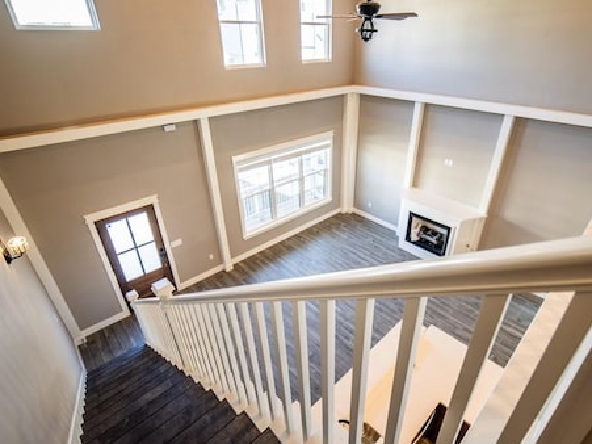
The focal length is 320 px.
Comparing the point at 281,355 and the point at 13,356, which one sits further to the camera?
the point at 13,356

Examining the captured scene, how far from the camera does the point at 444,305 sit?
16.4 feet

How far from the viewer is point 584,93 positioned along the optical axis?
385 centimetres

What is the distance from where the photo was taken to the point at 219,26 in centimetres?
467

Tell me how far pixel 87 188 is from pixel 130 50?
185 centimetres

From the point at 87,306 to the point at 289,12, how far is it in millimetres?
5581

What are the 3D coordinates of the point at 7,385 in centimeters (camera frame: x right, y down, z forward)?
(-159, 90, 192)

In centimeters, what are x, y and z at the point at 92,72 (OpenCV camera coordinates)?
(-240, -179, 396)

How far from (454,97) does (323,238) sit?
374cm

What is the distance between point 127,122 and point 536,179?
5924 millimetres

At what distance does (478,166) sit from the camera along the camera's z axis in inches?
205

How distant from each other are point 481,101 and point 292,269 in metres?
4.40

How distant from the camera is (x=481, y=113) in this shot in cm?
494

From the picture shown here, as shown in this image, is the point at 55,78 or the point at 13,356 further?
the point at 55,78

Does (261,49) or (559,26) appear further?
(261,49)

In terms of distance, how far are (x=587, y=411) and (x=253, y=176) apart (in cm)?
583

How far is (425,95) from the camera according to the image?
547 centimetres

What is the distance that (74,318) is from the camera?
477cm

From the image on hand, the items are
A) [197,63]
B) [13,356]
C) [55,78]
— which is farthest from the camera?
[197,63]

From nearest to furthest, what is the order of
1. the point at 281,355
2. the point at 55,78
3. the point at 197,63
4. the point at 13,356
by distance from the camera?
the point at 281,355 → the point at 13,356 → the point at 55,78 → the point at 197,63

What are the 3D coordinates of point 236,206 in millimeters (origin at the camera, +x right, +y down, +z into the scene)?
(-1044, -291, 5935)

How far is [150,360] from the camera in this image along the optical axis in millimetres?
3997

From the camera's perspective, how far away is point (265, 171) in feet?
20.2
